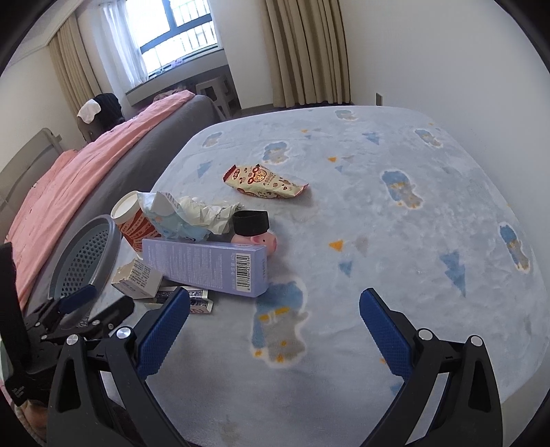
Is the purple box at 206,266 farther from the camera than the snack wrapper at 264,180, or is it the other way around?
The snack wrapper.

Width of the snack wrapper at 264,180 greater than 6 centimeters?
No.

